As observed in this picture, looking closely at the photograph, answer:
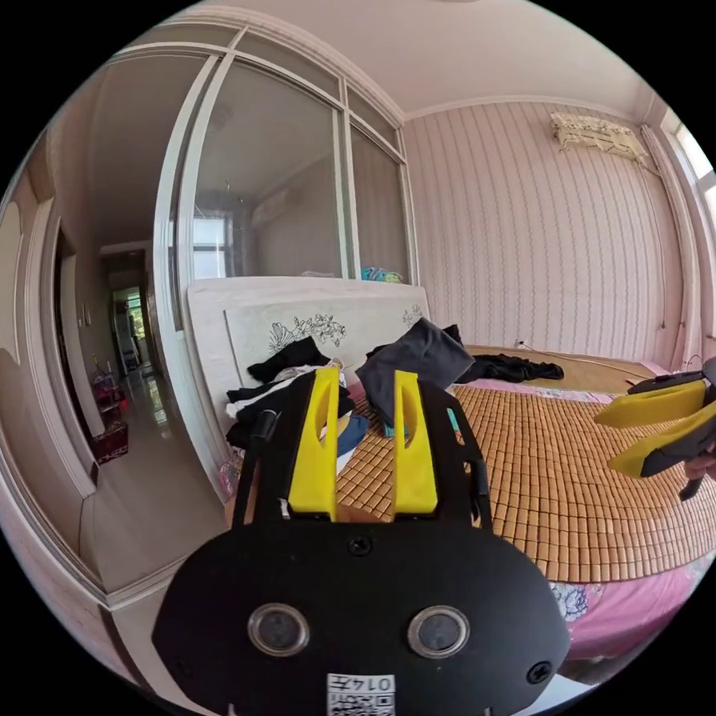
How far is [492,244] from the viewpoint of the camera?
5.792 feet

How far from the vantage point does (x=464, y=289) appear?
2.04m

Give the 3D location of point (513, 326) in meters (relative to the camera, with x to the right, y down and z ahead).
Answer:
(1.517, -0.323, 1.875)

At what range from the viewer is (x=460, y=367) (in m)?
0.74

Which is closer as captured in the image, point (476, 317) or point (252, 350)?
point (252, 350)

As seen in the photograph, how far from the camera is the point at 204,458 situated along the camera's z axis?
2.537ft

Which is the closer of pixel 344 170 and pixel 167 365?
pixel 167 365

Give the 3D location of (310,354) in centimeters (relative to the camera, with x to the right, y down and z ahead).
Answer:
(-19.2, -1.7, 88.5)

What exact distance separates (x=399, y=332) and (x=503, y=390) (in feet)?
3.06

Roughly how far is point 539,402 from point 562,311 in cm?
149.7

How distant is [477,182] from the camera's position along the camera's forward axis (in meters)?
1.62

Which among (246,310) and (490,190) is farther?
(490,190)

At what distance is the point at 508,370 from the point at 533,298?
1.14m

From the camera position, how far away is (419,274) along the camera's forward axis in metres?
2.24

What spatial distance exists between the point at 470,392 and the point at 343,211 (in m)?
1.37

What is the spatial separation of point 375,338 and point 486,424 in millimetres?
921

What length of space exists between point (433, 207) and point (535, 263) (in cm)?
115.1

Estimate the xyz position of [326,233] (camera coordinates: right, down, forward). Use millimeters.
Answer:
(-218, -832, 1368)

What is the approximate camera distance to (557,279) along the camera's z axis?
151.4 centimetres

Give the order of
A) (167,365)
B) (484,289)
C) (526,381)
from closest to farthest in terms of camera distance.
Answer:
(167,365)
(526,381)
(484,289)

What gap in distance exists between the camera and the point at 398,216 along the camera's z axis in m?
2.10

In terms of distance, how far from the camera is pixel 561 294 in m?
1.53

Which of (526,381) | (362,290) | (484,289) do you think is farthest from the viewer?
(484,289)
